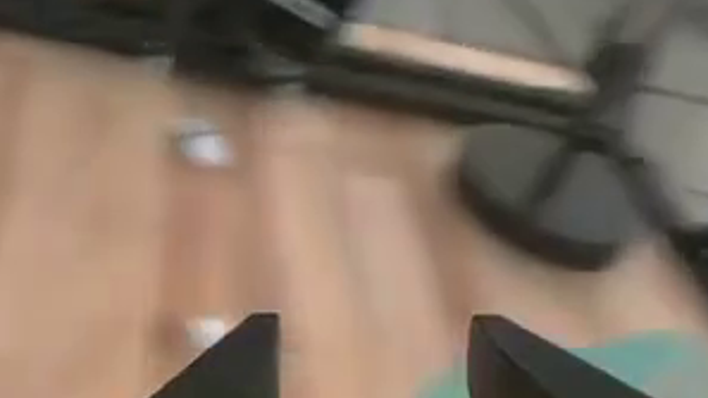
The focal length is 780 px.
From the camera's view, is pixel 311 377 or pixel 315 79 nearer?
pixel 311 377

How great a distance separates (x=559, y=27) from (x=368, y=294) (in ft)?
11.168

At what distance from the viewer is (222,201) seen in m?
0.498

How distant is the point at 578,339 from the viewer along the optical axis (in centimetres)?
50.3

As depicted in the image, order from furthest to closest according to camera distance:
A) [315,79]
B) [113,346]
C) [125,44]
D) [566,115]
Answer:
[566,115] > [315,79] > [125,44] > [113,346]

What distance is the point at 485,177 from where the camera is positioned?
57.7 cm

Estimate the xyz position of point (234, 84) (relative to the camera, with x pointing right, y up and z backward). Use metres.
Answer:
(-0.097, 0.093, -0.625)

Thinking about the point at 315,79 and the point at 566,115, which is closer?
the point at 315,79

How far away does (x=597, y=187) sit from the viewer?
62.2 cm

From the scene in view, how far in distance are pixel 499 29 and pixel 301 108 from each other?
290.6cm

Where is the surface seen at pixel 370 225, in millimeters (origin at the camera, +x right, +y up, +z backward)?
(10, -18, -531)

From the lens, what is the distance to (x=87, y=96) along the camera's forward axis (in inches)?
21.40

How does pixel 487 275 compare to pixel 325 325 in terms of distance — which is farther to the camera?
pixel 487 275

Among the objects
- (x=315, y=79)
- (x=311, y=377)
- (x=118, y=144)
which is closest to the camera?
(x=311, y=377)

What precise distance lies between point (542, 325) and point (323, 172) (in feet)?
0.605

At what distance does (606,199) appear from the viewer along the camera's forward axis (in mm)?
610

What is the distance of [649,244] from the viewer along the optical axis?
24.99 inches

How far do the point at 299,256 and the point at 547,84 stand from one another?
403mm

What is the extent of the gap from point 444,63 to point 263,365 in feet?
2.255

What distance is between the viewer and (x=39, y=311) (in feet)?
1.242

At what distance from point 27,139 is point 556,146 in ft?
1.353

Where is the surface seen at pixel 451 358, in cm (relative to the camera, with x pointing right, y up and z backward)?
(5.6, -9.2, -45.2)

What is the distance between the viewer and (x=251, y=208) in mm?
502
